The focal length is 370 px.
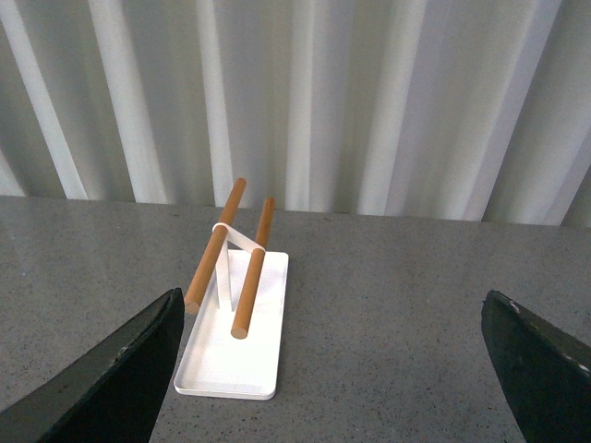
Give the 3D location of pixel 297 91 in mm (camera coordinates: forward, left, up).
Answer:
(588, -4, 216)

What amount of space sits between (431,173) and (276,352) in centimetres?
45.9

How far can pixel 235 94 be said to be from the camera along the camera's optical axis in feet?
1.964

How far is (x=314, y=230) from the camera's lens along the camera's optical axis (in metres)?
0.669

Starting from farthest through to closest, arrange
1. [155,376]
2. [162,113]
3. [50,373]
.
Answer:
1. [162,113]
2. [50,373]
3. [155,376]

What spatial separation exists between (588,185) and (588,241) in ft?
0.351

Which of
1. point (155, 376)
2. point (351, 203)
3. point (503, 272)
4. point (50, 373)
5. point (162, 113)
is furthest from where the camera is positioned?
point (351, 203)

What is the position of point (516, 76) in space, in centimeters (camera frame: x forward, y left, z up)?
(55.8, -33.9, 23.1)

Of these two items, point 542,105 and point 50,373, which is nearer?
point 50,373

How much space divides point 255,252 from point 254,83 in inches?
13.18

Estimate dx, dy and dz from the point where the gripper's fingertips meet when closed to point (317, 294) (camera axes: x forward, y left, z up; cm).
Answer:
(41.8, -2.2, -7.4)

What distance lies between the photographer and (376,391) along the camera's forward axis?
0.391 metres

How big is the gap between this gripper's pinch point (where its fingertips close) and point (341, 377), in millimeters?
338

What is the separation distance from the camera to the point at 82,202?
726 mm

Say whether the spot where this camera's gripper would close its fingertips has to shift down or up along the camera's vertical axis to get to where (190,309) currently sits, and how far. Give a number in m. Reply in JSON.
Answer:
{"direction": "down", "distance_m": 0.046}

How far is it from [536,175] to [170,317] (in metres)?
0.754

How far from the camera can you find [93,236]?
62.1 centimetres

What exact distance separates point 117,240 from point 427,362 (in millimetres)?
507

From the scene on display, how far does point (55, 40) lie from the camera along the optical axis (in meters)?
0.581

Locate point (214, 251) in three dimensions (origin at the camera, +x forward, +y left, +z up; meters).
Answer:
(0.357, 0.078, -0.024)

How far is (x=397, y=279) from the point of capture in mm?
556

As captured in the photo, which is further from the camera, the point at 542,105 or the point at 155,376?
the point at 542,105

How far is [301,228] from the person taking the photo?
674 mm

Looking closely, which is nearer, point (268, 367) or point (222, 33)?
point (268, 367)

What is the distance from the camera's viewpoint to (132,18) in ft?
1.786

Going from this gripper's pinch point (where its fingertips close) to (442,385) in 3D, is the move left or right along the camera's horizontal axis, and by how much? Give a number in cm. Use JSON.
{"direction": "right", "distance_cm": 15.3}

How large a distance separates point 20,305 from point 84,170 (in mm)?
305
